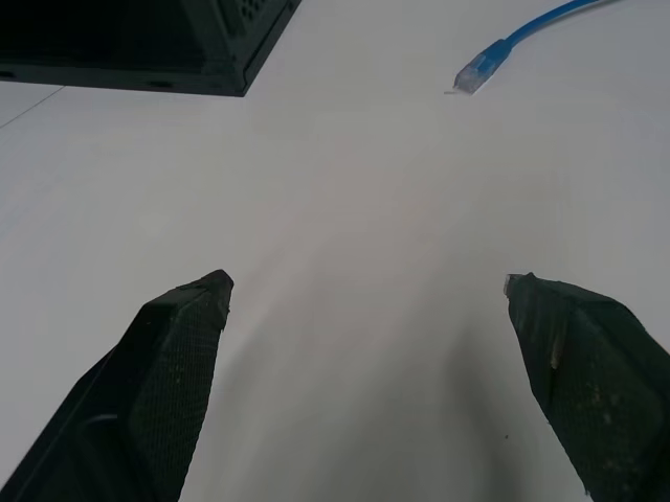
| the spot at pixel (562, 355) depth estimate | 3.0 inches. |
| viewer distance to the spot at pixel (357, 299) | 6.1 inches. |
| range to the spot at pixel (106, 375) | 2.4 inches. |
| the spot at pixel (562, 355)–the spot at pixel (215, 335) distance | 2.8 inches. |
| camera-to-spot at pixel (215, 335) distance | 3.6 inches. |
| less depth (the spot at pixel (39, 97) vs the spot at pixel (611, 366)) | The spot at pixel (611, 366). |
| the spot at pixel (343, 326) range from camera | 5.9 inches. |
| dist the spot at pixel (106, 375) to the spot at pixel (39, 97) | 12.0 inches. |
